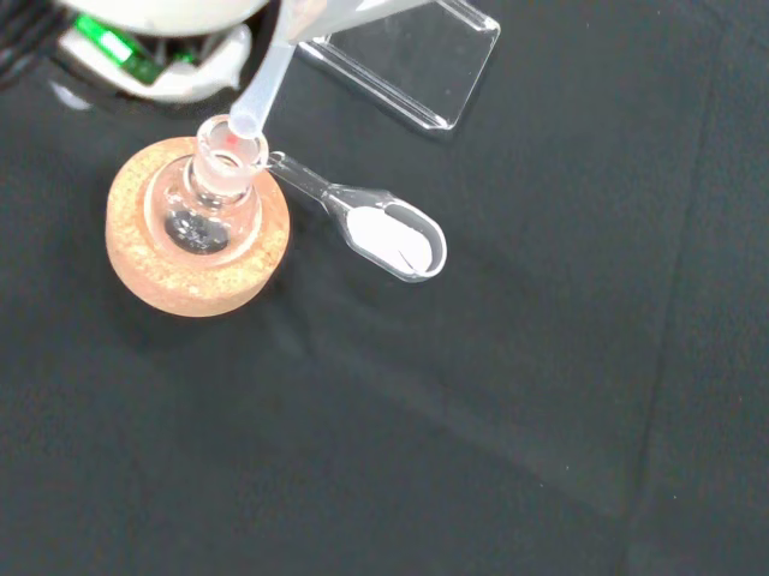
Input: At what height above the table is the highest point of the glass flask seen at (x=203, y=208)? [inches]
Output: It reaches 3.4 inches.
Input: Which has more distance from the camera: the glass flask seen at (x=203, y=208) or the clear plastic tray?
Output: It's the clear plastic tray.
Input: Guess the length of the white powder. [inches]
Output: Around 2.0 inches, longest side.
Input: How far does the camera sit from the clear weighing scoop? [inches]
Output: I'd estimate 15.1 inches.
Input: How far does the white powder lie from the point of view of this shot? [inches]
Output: Around 15.1 inches.
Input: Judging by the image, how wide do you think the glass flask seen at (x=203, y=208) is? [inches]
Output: Somewhere near 1.8 inches.
